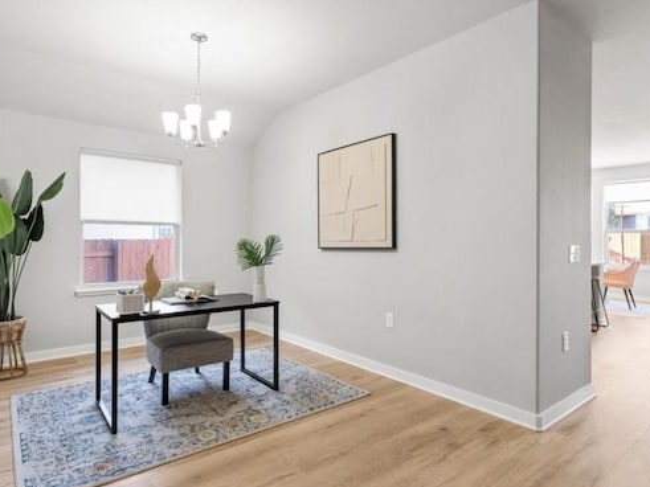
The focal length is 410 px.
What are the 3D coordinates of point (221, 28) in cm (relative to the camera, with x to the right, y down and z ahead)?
(-75, -154, 291)

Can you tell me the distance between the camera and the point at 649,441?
259 cm

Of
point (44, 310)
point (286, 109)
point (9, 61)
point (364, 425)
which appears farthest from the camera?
point (286, 109)

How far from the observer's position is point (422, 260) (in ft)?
11.1

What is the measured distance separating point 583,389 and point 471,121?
2105mm

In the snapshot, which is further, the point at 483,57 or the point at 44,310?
the point at 44,310

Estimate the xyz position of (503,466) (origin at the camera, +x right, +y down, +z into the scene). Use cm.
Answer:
(93, 116, 225)

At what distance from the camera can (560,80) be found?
2867 millimetres

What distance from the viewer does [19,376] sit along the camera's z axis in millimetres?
3404

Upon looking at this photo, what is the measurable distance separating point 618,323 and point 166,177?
6339 mm

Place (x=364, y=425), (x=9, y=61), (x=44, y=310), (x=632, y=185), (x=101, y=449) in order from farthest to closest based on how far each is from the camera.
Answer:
(x=632, y=185), (x=44, y=310), (x=9, y=61), (x=364, y=425), (x=101, y=449)

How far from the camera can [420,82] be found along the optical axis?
337 centimetres

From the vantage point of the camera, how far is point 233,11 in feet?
8.85

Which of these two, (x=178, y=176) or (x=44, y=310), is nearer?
(x=44, y=310)

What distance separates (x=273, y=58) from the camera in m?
3.47

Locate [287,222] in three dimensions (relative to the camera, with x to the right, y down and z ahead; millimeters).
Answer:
(-449, -245, 4868)

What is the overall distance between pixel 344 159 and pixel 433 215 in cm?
115

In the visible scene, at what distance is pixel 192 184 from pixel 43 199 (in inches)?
68.2

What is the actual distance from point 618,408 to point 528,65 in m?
2.43

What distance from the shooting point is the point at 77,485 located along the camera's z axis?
1.93 metres

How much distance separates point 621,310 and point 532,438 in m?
5.73

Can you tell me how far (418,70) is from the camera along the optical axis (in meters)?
3.38

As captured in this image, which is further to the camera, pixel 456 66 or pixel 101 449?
pixel 456 66
